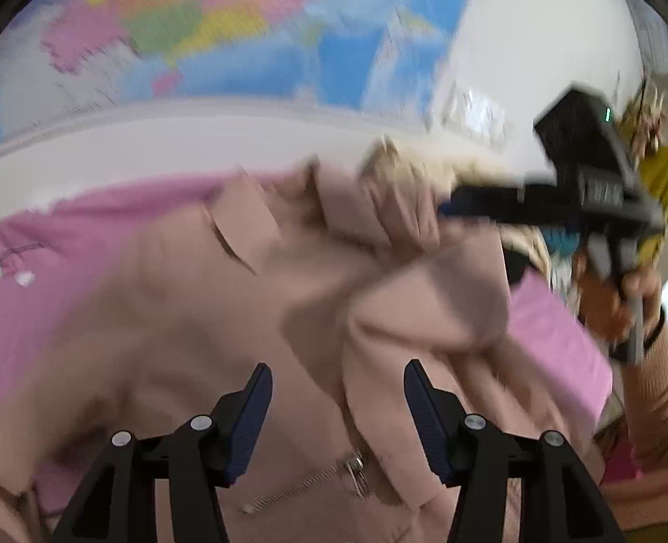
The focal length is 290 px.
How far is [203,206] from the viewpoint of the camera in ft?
0.868

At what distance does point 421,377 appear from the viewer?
92 mm

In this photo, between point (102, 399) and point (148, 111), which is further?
point (148, 111)

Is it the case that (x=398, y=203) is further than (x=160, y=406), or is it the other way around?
(x=398, y=203)

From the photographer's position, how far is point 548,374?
23.6cm

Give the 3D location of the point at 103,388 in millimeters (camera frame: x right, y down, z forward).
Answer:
(-150, 72, 128)

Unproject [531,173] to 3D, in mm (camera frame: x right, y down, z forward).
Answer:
(635, -332, 722)

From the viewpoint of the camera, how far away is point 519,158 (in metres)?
0.652

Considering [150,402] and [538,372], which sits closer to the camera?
[150,402]

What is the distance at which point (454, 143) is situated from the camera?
53.6 cm

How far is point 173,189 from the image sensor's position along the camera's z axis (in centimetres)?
32.5

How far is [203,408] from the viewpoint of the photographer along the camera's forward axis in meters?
0.142

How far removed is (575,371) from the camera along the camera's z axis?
0.828 feet

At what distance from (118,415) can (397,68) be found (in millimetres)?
549

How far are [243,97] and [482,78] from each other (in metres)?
0.475

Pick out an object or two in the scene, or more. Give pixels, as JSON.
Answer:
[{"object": "pink bedspread", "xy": [48, 274]}, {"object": "jacket", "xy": [252, 328]}]

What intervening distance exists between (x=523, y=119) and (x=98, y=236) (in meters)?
0.916

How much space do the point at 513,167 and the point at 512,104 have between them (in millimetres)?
210
